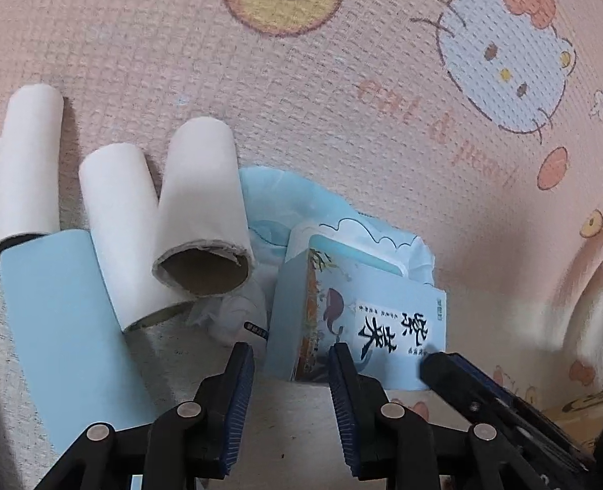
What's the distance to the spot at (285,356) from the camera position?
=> roughly 132 mm
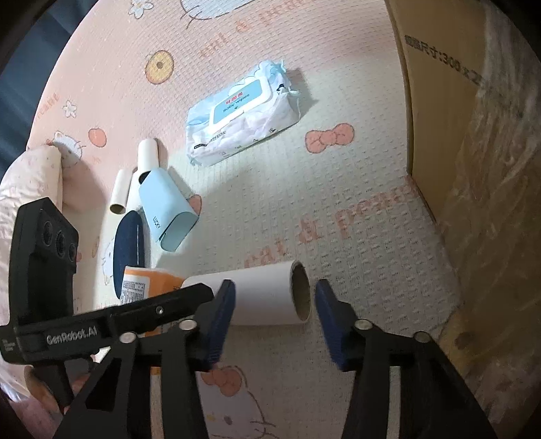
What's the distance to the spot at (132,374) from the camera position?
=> roughly 44 mm
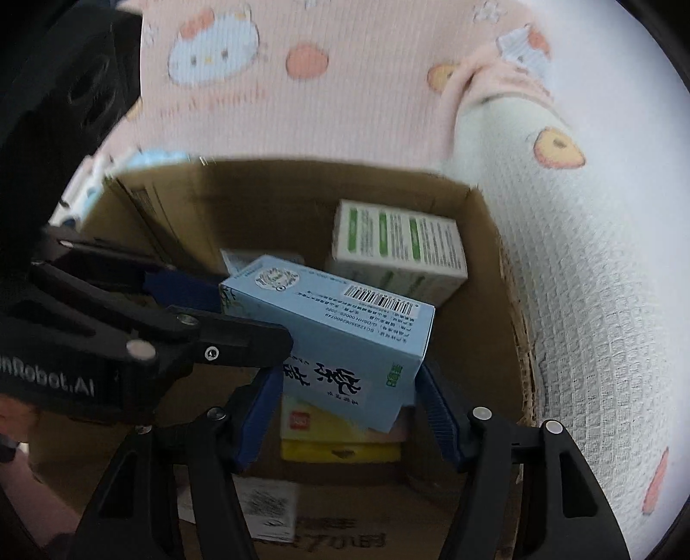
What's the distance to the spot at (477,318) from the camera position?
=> roughly 148 mm
